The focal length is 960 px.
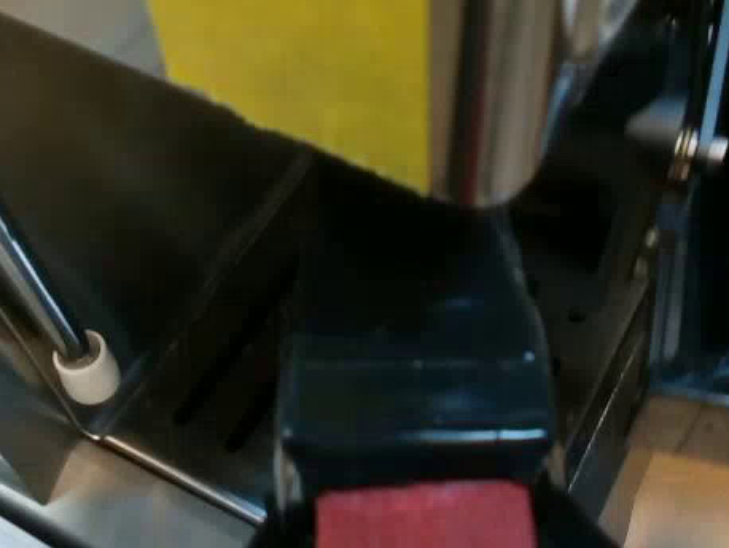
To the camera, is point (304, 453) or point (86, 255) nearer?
point (304, 453)

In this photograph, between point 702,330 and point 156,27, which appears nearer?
point 156,27

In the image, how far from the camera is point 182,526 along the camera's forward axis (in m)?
0.242

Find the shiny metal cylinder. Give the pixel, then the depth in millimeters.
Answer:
(497, 51), 67 millimeters

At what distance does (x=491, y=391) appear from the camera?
85 mm

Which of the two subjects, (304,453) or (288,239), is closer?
(304,453)

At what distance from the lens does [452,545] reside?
0.081 metres

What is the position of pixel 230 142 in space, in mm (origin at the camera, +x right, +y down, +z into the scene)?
(-37, -36, 267)

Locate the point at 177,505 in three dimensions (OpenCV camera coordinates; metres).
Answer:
(-0.048, 0.059, 0.245)

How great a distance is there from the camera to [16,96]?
0.615 feet

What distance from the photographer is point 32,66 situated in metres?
0.189

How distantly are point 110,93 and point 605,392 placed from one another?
14.7 cm

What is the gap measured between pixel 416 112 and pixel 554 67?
0.035 feet

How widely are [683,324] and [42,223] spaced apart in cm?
13.0

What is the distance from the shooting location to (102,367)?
0.230 meters

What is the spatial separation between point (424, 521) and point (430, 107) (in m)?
0.035

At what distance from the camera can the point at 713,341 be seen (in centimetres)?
15.9

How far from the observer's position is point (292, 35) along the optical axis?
0.237 feet
